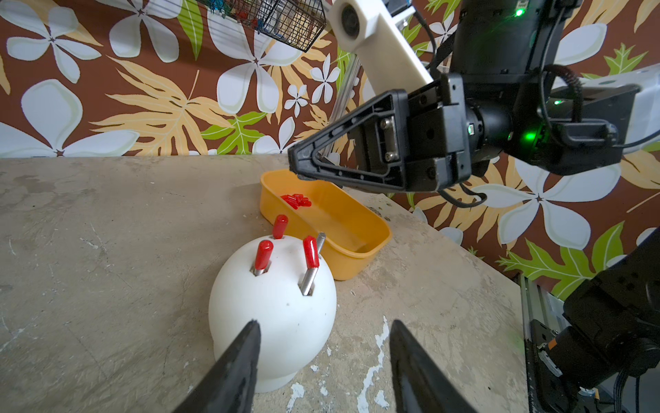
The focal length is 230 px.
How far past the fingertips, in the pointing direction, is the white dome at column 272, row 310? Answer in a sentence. In the gripper's forward direction, the gap from the tips to the white dome at column 272, row 310 measures 58 millimetres.
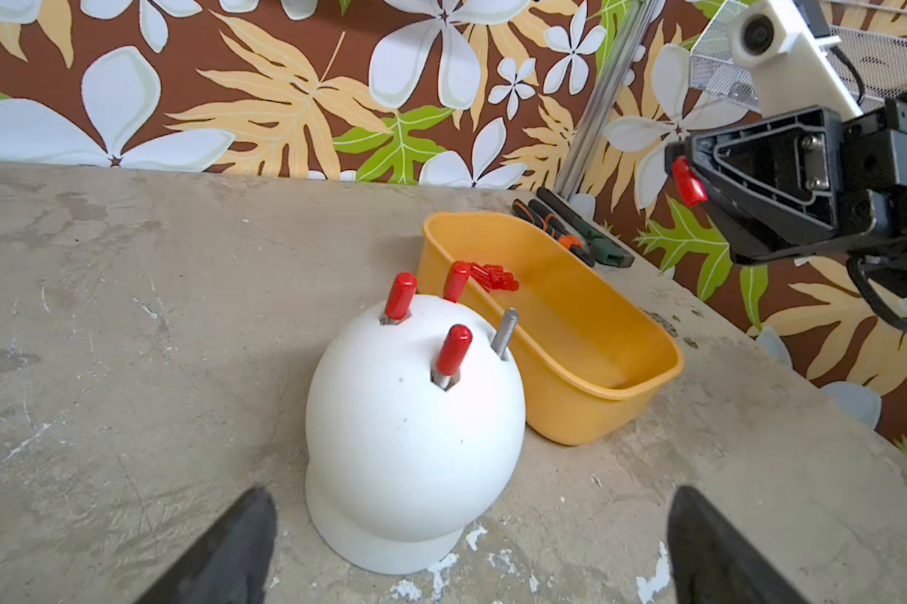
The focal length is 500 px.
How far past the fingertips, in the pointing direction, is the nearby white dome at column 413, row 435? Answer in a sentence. In the gripper's forward direction, the gap from the tips to the nearby white dome at column 413, row 435 measures 98 millimetres.
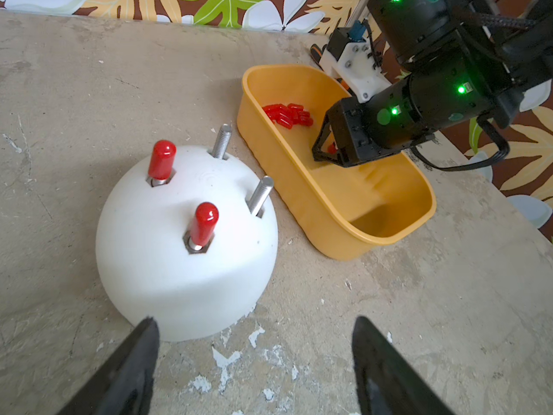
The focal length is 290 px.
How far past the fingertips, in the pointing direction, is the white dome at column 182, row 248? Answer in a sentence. In the gripper's forward direction, the gap from the tips to the white dome at column 182, row 248 measures 49 millimetres.
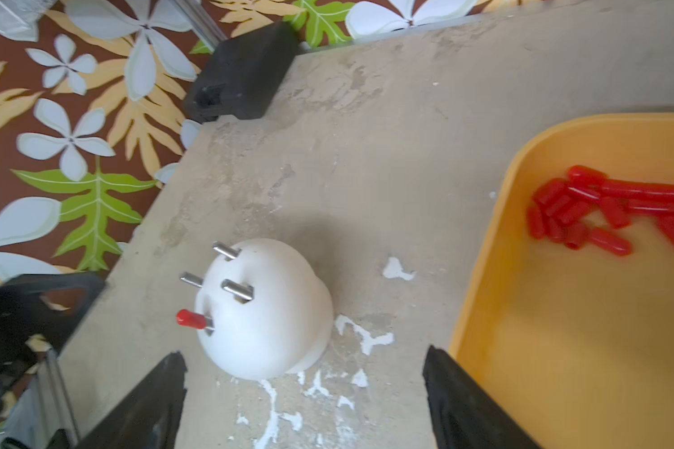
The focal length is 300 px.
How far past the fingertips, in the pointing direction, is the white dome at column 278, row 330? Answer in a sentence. In the gripper's forward direction, the gap from the tips to the white dome at column 278, row 330 measures 103 millimetres.
